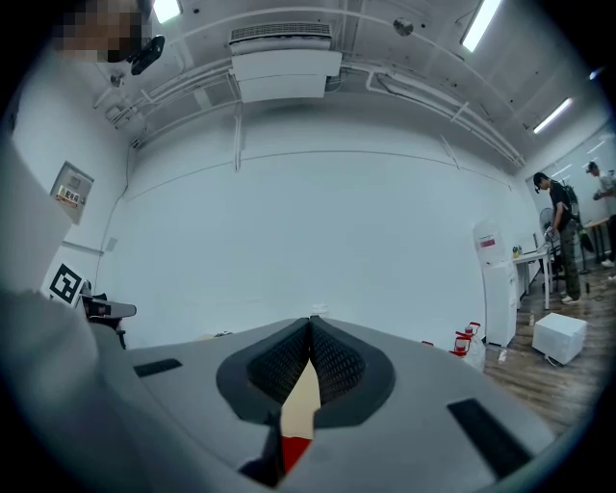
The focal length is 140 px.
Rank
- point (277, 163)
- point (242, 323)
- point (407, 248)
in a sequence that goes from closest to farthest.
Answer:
1. point (242, 323)
2. point (407, 248)
3. point (277, 163)

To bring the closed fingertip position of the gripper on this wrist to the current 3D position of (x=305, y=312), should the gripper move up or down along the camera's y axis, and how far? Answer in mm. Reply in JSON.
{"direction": "down", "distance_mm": 363}

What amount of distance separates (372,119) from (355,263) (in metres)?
1.733

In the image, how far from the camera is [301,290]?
896mm

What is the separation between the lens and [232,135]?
1170 millimetres

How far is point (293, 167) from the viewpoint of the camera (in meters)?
1.104

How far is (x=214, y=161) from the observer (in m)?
1.099

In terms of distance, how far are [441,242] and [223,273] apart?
1755mm

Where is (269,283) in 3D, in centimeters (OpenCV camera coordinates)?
(-25.7, 24.0, 89.7)

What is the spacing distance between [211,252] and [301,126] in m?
1.442

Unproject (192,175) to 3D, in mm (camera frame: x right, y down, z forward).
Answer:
(-1094, -658, 1065)

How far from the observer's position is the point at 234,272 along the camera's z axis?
2.959 feet

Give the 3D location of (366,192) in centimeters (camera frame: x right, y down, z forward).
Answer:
(45.6, -43.2, 108.2)

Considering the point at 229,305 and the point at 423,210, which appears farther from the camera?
the point at 423,210

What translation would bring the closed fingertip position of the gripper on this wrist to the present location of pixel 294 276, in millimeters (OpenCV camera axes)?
(-90, 144, 807)

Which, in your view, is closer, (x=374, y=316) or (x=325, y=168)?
(x=374, y=316)

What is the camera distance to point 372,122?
1.323 metres

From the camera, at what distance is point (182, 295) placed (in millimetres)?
841

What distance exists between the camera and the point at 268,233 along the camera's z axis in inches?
38.20

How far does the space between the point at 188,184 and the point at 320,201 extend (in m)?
1.213

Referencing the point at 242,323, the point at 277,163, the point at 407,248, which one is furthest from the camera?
the point at 277,163

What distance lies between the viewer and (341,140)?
121.2 centimetres

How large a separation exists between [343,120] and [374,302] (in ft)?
5.949

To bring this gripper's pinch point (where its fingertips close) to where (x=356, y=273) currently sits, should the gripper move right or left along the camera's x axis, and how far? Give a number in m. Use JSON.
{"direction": "right", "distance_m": 0.323}

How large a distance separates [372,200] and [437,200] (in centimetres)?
75.6

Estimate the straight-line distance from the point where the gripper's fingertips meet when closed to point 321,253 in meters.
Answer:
0.853

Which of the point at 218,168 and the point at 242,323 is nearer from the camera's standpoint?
the point at 242,323
